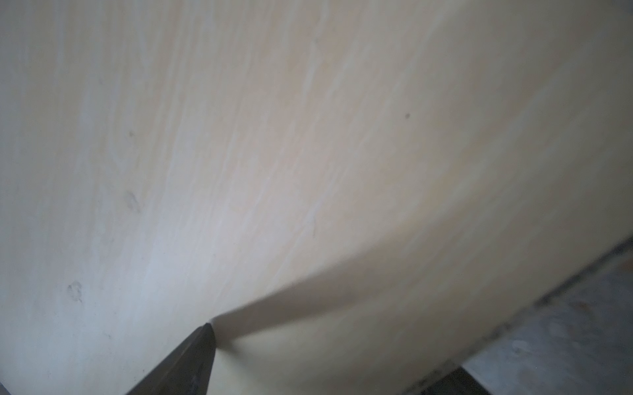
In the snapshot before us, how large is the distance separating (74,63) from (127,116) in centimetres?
3.0

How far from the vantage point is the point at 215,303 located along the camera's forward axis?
0.092m

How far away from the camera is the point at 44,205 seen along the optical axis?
0.109 meters

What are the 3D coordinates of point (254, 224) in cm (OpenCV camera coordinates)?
(-1.8, 0.6, 7.7)

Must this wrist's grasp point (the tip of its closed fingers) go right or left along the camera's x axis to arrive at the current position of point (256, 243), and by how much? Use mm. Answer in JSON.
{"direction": "left", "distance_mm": 19}

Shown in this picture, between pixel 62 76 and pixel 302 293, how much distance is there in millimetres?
124

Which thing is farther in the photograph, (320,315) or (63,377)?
(63,377)

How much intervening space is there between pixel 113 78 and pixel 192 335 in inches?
3.67

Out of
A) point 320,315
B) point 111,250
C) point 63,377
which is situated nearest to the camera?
point 320,315

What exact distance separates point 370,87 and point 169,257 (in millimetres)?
95

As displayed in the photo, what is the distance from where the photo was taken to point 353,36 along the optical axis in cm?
5.6

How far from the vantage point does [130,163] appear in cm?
8.8

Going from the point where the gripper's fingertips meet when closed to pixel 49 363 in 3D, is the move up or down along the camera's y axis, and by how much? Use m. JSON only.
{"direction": "down", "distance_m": 0.041}

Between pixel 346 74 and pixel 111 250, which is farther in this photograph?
pixel 111 250

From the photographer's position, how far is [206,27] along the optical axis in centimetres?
6.7

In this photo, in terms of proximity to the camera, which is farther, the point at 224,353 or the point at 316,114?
the point at 224,353

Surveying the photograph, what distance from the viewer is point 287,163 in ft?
0.225

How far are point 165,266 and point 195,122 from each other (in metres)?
0.058

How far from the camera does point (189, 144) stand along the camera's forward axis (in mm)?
78

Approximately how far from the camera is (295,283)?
0.080 metres

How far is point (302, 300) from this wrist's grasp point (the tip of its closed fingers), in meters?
0.024

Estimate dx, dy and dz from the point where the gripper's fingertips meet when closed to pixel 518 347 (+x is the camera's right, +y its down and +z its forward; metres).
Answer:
(0.099, 0.011, 0.009)

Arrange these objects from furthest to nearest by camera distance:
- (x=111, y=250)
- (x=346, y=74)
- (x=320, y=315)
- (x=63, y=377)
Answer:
1. (x=63, y=377)
2. (x=111, y=250)
3. (x=320, y=315)
4. (x=346, y=74)

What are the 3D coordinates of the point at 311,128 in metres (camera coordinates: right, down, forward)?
(0.001, -0.021, 0.064)

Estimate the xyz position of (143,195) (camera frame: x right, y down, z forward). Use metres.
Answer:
(-0.066, -0.005, 0.090)

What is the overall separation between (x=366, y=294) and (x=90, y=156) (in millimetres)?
123

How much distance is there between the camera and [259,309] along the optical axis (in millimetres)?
87
